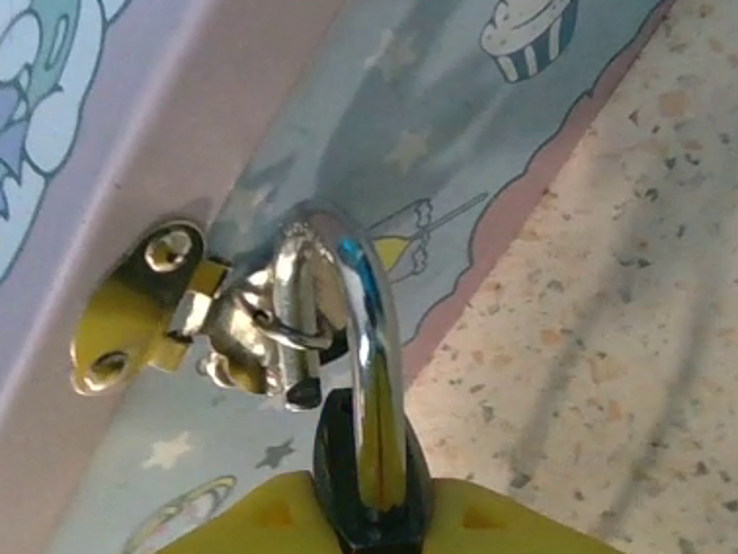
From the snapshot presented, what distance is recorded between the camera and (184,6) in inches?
2.54

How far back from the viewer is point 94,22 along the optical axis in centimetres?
7.3

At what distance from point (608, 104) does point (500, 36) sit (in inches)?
1.38

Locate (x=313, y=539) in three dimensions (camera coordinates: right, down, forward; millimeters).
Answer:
(-6, 26, 77)

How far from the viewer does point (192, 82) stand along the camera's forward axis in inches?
2.67

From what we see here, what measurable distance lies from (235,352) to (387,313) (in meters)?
0.025

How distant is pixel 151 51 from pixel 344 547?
50mm

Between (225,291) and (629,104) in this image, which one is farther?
(629,104)

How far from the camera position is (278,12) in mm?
68

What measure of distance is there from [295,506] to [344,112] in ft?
0.141

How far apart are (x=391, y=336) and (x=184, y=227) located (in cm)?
2.4

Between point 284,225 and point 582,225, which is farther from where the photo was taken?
point 582,225

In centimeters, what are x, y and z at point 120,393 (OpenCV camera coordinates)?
(-2.8, 1.3, 8.8)

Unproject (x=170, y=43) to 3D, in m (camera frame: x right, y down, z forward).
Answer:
(-0.017, -0.020, 0.065)

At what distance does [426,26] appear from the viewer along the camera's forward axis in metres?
0.081

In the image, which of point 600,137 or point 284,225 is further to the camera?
point 600,137

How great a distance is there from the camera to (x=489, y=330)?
5.01 inches

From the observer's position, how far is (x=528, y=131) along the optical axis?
107 millimetres

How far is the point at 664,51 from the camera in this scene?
0.113 m

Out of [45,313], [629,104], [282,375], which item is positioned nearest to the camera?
[45,313]

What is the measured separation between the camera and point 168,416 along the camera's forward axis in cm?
9.6

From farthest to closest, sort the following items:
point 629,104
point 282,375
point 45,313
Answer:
point 629,104 → point 282,375 → point 45,313
